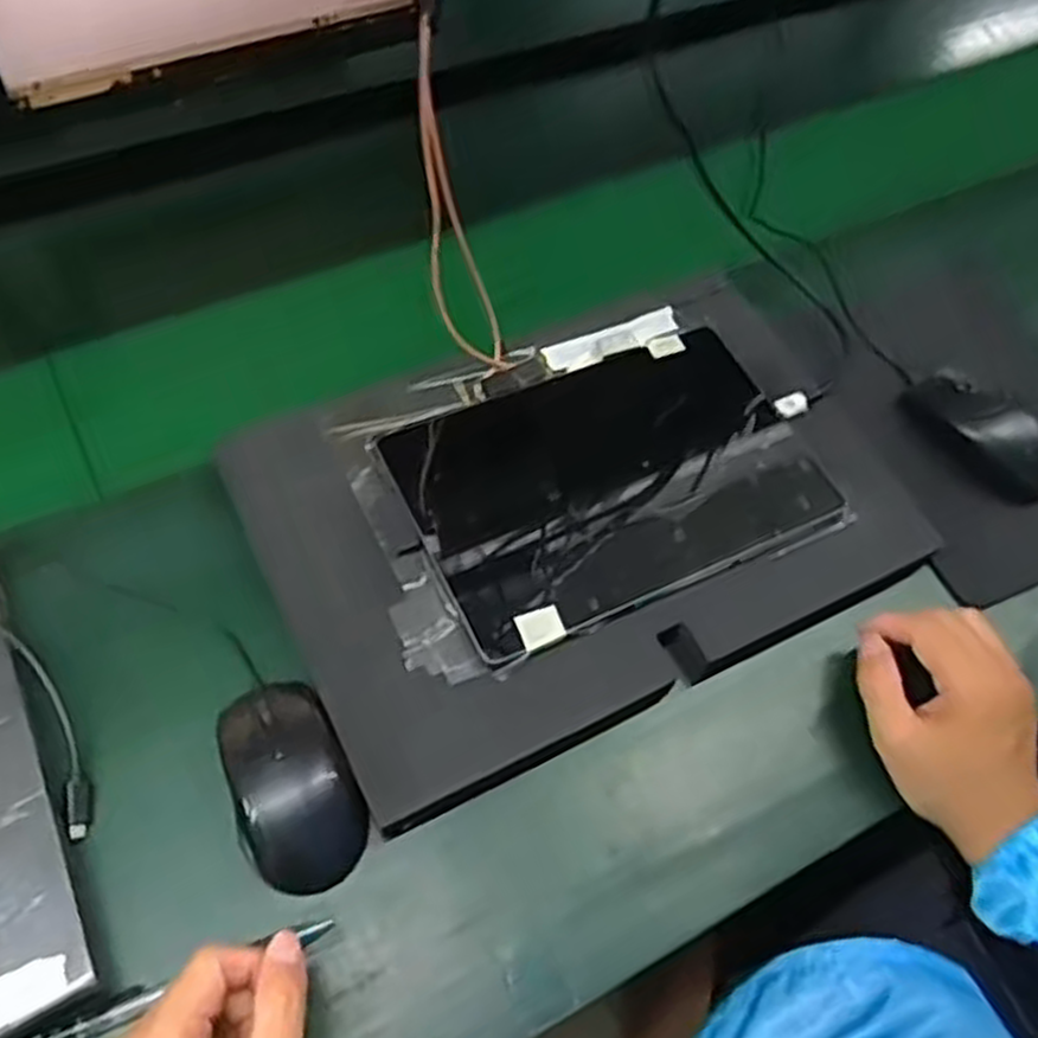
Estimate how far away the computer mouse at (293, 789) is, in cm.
49.5
